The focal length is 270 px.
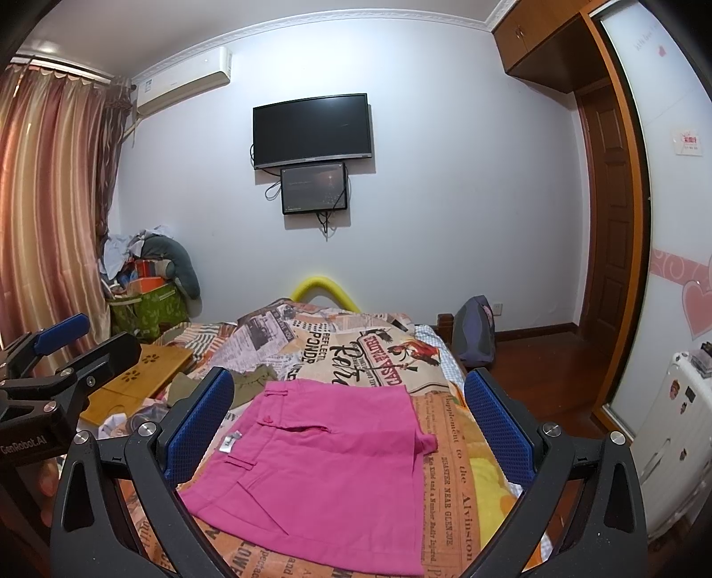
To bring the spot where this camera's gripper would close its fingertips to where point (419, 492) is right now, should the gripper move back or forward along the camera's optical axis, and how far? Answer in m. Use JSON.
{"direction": "forward", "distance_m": 0.186}

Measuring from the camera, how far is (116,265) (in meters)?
1.46

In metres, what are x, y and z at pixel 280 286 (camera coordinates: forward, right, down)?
(1.786, -0.446, -0.054)

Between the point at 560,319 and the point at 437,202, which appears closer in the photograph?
the point at 437,202

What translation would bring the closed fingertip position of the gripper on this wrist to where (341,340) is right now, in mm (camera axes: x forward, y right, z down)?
(747, -22, 110)

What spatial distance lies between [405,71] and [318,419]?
6.474 feet

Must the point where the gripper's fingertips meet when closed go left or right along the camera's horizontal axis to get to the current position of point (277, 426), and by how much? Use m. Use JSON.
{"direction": "left", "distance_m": 0.125}

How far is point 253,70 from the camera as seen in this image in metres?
1.36

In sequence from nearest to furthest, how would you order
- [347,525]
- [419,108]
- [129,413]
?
[347,525] < [129,413] < [419,108]

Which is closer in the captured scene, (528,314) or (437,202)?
(437,202)

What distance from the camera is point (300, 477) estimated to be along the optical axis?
0.32 metres

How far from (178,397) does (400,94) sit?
1923 mm

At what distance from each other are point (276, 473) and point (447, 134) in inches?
73.94

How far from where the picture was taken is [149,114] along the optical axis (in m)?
1.44

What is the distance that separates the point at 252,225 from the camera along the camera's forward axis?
168.4cm

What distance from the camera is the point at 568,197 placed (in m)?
1.51

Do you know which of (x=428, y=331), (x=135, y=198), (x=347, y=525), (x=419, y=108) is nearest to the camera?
(x=347, y=525)

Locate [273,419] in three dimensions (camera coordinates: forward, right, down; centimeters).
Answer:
(45.1, -13.4, 22.6)

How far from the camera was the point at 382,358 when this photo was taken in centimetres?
73.2

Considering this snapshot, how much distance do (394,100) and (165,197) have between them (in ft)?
5.76

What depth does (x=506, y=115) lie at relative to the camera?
4.551 feet

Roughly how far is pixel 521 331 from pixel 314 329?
1.71m

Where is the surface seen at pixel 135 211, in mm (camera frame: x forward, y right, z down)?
(1661, -1721, -678)

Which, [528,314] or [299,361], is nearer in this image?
[299,361]

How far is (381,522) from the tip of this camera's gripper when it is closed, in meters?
0.28

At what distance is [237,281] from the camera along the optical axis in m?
1.79

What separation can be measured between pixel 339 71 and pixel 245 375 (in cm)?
183.4
